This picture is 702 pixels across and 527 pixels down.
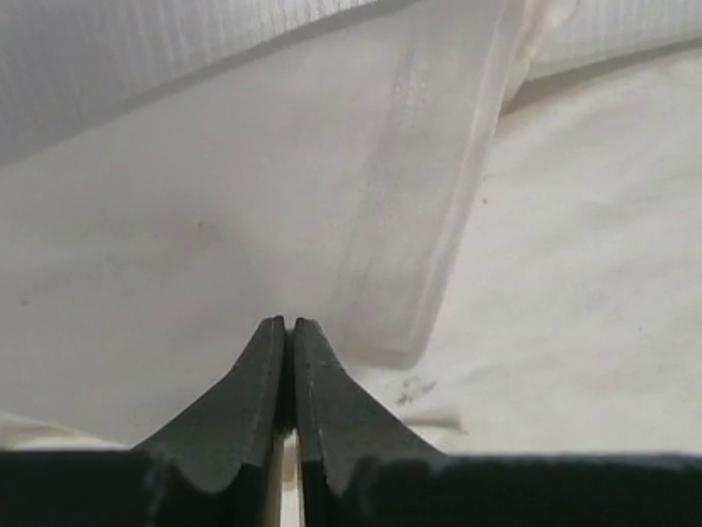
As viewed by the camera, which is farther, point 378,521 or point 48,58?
point 48,58

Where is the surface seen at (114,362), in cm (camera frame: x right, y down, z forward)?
(-8.1, 3.4, 22.3)

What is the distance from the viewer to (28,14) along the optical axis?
166mm

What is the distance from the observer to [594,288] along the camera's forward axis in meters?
0.249

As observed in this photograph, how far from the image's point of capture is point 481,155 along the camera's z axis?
21.2 cm

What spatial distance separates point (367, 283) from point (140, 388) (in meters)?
0.088

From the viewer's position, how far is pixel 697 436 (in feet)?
0.983

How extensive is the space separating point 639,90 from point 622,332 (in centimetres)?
9.4

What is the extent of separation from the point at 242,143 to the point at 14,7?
0.070 m

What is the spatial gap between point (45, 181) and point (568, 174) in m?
0.164

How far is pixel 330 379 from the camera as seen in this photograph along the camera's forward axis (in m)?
0.106

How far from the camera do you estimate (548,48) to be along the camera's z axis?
0.202 m

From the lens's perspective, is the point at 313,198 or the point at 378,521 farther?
the point at 313,198

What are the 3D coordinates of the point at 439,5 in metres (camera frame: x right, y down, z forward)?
(0.025, -0.072, 0.188)

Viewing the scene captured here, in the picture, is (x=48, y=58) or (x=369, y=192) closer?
(x=48, y=58)

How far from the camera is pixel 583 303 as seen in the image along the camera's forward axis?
0.823 ft

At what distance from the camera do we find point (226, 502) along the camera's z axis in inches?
1.75

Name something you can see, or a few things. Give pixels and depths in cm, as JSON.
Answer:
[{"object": "cream cloth", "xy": [259, 196], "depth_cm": 20.4}]
